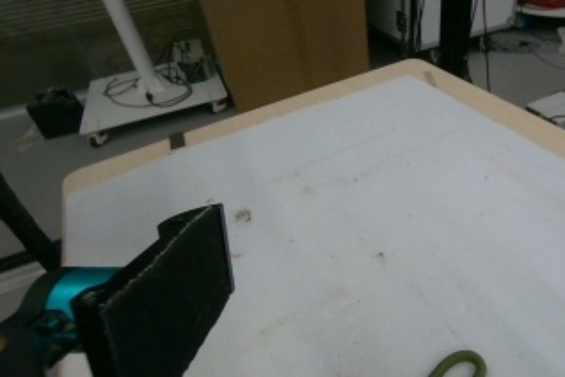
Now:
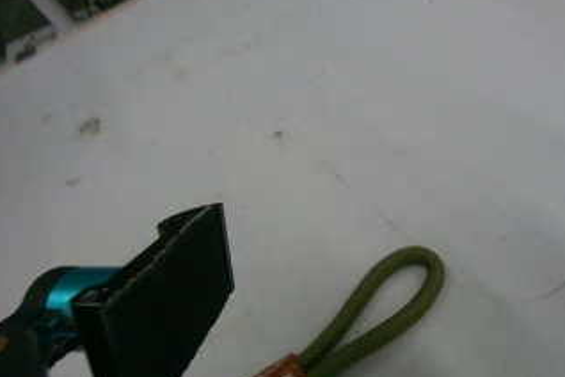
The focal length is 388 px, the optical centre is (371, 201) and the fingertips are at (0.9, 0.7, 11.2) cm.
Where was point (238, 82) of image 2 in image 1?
[351, 208]
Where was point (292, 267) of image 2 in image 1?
[391, 348]
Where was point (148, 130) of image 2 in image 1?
[287, 229]
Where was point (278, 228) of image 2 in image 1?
[381, 320]
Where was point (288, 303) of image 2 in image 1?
[390, 370]
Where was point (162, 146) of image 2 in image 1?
[298, 244]
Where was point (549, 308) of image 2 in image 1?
out of view
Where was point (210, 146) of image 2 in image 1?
[333, 252]
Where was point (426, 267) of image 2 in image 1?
[475, 364]
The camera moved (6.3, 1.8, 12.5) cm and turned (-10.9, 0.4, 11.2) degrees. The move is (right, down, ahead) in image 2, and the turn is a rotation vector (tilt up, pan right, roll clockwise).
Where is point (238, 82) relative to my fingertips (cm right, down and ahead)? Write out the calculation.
Same point in image 1: (351, 208)
Lens distortion: small
Without the rotation = (351, 208) rotated by (10.9, -0.4, -11.2) degrees = (342, 138)
Parallax in x = 342 - 238 = 104 px
Pixels from centre = 342 - 371 = -29 px
Depth = (focal length * move right - pixels from centre * move ahead) / parallax = (388 * 6.3 - (-29) * 12.5) / 104 = (2444.4 - (-362.5)) / 104 = 2806.9 / 104 = 27.0 cm
Right of the camera = (x - centre x) * depth / focal length = (238 - 371) * 27.0 / 388 = -9.3 cm
Down from the camera = (y - centre y) * depth / focal length = (82 - 201) * 27.0 / 388 = -8.3 cm
Offset = (right, down, depth) - fingertips = (-9.3, -8.3, 27.0) - (0.9, 0.7, 11.2) = (-10.2, -9.0, 15.8) cm
Between the fingers? no
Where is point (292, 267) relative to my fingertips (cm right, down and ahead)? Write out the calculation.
Same point in image 1: (391, 348)
Lens distortion: small
Without the rotation = (391, 348) rotated by (10.9, -0.4, -11.2) degrees = (407, 263)
Parallax in x = 407 - 292 = 115 px
Pixels from centre = 407 - 371 = 36 px
Depth = (focal length * move right - pixels from centre * move ahead) / parallax = (388 * 6.3 - 36 * 12.5) / 115 = (2444.4 - 450) / 115 = 1994.4 / 115 = 17.3 cm
Right of the camera = (x - centre x) * depth / focal length = (292 - 371) * 17.3 / 388 = -3.5 cm
Down from the camera = (y - centre y) * depth / focal length = (267 - 201) * 17.3 / 388 = 2.9 cm
Offset = (right, down, depth) - fingertips = (-3.5, 2.9, 17.3) - (0.9, 0.7, 11.2) = (-4.4, 2.2, 6.1) cm
Between the fingers? no
